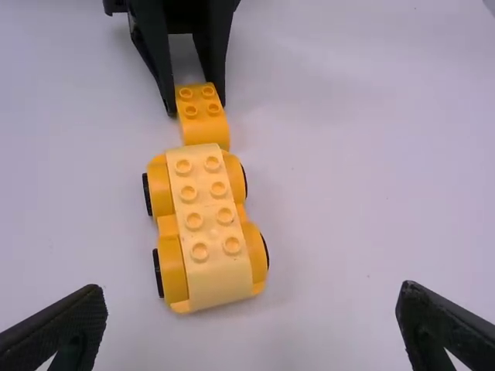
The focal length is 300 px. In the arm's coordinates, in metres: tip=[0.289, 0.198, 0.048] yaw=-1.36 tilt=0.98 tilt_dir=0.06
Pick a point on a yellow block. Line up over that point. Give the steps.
Yellow block: at (215, 254)
Where the gripper would land: (218, 326)
Offset right in the image ~ -0.007 m
Offset up in the image ~ 0.029 m
Image right, in the arm's axes = (cos(yaw), sin(yaw)) = (cos(-1.36), sin(-1.36)) = (0.209, -0.978)
Image up, in the arm's axes = (-sin(yaw), cos(yaw)) = (0.978, 0.209)
Move = offset right * image right + offset up * image up = -0.007 * (0.209, -0.978) + 0.029 * (0.978, 0.209) = (0.027, 0.013) m
Target = tip + move = (0.289, 0.198) + (0.027, 0.013) = (0.316, 0.211) m
Distance to move = sqrt(0.027**2 + 0.013**2) = 0.030 m
Lined up before moving (within 0.02 m)? 0.030 >= 0.02, so no
